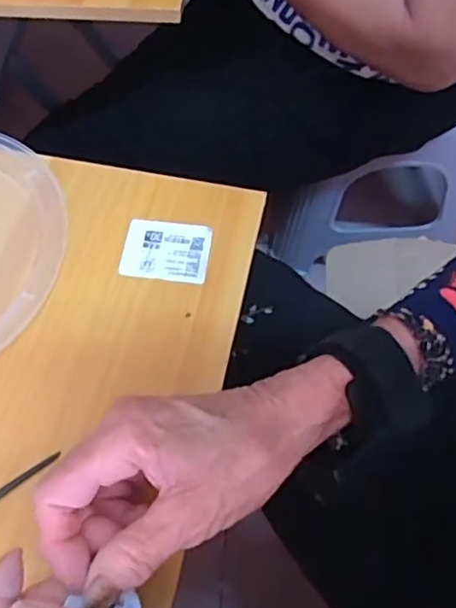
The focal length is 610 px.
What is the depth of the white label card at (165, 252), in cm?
43.1
